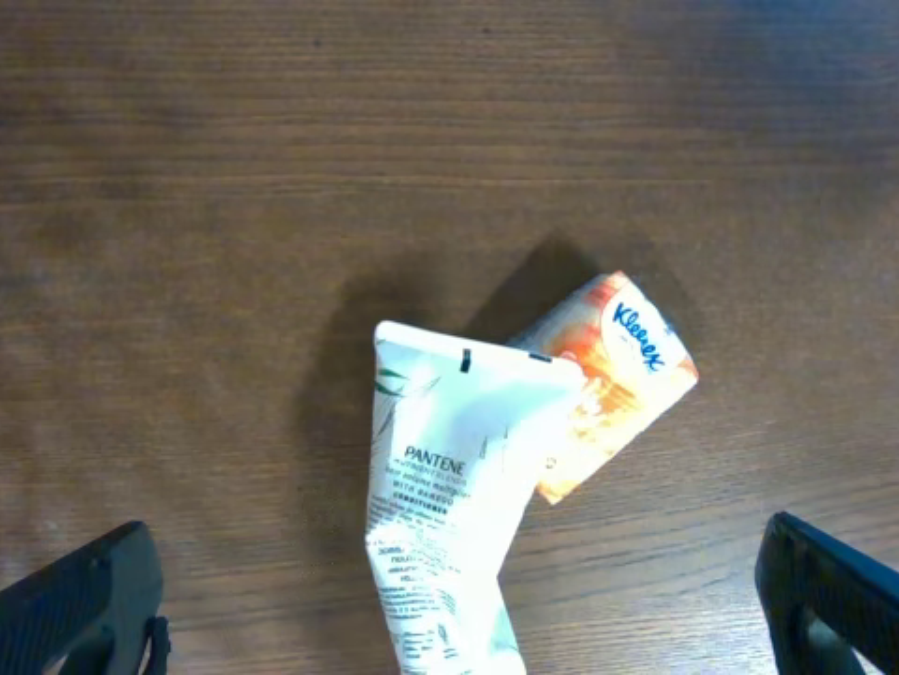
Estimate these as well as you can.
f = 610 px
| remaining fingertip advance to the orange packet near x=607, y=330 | 13 centimeters |
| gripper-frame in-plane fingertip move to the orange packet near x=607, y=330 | right: 5 centimeters; down: 2 centimeters |
